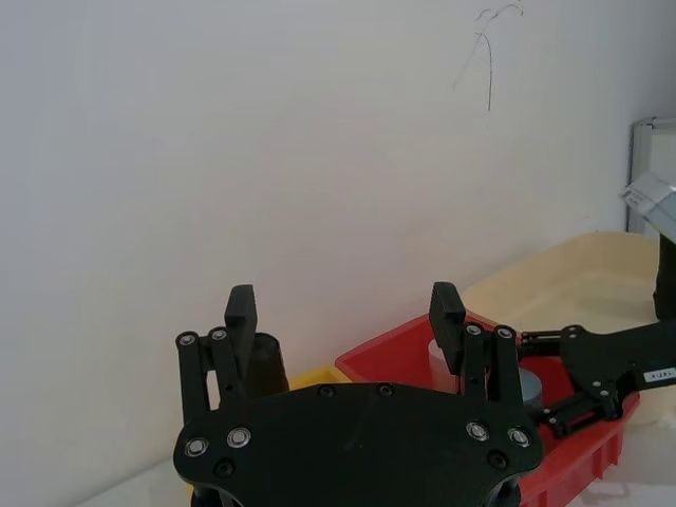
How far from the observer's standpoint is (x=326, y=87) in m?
0.461

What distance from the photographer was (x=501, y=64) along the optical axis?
0.589 meters

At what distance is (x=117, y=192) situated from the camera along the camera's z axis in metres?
0.374

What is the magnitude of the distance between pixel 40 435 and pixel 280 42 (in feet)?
1.457

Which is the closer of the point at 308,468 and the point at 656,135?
the point at 308,468

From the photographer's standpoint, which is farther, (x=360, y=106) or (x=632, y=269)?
(x=632, y=269)

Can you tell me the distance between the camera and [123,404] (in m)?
0.413

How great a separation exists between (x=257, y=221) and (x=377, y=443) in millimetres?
363

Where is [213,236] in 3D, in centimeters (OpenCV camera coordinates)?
(-12.9, -1.1, 42.5)

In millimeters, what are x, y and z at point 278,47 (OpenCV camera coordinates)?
(-63, -206, 426)

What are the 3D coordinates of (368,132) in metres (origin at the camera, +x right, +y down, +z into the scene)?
(0.034, -0.137, 0.498)

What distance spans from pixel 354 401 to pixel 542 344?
301 mm

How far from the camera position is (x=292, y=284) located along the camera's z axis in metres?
0.479

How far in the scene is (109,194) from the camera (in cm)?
37.1

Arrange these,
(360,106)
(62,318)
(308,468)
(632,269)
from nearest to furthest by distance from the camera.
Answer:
1. (308,468)
2. (62,318)
3. (360,106)
4. (632,269)

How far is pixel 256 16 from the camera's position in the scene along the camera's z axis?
40.8 cm

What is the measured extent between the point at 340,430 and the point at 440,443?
0.083 ft

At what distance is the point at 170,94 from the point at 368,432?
374 millimetres

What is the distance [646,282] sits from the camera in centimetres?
64.4

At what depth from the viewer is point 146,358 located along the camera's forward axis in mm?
414

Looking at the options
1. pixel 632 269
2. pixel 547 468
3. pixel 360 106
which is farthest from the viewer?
pixel 632 269

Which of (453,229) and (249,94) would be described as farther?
(453,229)

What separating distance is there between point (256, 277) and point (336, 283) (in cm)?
10.4
